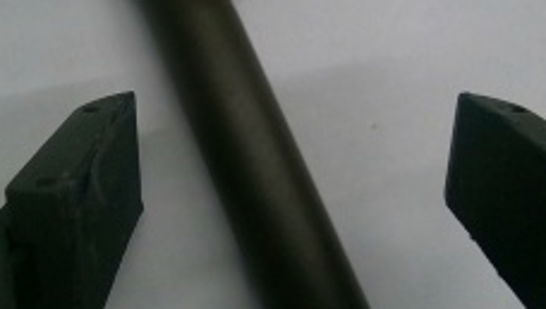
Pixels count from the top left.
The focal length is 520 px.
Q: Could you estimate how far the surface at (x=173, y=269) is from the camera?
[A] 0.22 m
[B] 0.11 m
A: B
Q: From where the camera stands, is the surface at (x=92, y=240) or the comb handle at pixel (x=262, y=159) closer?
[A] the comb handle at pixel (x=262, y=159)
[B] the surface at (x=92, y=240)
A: B
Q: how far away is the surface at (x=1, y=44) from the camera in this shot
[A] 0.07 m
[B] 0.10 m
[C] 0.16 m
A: B
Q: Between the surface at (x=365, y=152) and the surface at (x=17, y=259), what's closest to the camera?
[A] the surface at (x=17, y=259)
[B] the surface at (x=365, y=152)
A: A
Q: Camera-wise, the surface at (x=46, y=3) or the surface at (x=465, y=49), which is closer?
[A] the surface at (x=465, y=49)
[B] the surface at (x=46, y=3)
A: B
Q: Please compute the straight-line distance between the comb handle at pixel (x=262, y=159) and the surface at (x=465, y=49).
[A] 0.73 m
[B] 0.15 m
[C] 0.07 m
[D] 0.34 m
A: C
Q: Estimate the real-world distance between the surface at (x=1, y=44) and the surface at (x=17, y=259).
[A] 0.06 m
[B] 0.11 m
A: A
